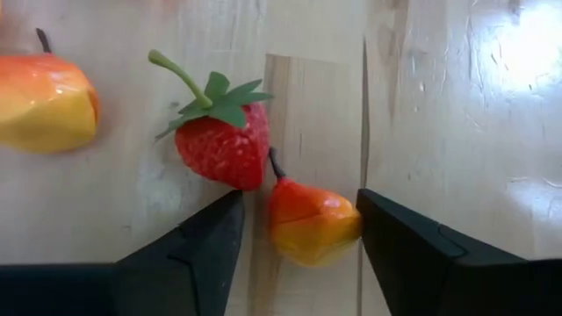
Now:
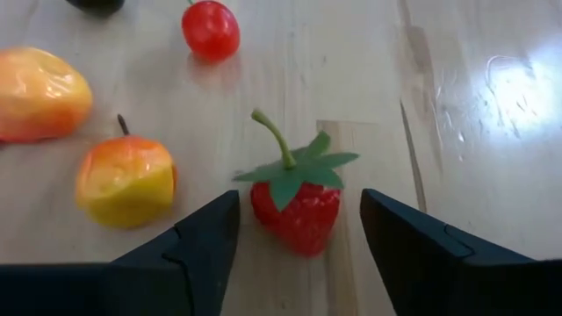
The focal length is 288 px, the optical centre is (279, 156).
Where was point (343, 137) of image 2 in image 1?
[294, 73]
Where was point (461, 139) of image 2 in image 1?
[421, 88]
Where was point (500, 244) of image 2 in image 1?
[434, 197]
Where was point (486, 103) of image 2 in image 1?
[458, 51]
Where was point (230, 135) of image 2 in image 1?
hidden
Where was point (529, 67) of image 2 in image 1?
[517, 13]
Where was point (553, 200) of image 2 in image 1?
[498, 159]
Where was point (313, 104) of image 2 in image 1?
[265, 35]
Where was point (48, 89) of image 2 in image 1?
out of view
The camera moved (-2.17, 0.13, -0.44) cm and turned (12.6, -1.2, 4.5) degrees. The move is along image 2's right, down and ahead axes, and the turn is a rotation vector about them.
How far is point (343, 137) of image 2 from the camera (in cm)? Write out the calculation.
In image 1: (294, 73)
Lens distortion: small
With the camera's turn undone = (294, 73) rotated by (-12.6, 1.2, -4.5) degrees = (296, 137)
Disparity in x = 296 - 343 = -47 px
Pixels from centre = 296 - 279 = 17 px
Depth = (focal length * move right - pixels from centre * move ahead) / disparity = (288 * (-2.17) - 17 * (-0.44)) / (-47) = (-624.96 - (-7.48)) / (-47) = -617.48 / (-47) = 13.1 cm
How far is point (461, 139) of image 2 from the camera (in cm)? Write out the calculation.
In image 1: (421, 88)
Lens distortion: small
With the camera's turn undone = (421, 88) rotated by (-12.6, 1.2, -4.5) degrees = (421, 141)
Disparity in x = 421 - 461 = -40 px
Pixels from centre = 421 - 279 = 142 px
Depth = (focal length * move right - pixels from centre * move ahead) / disparity = (288 * (-2.17) - 142 * (-0.44)) / (-40) = (-624.96 - (-62.48)) / (-40) = -562.48 / (-40) = 14.1 cm
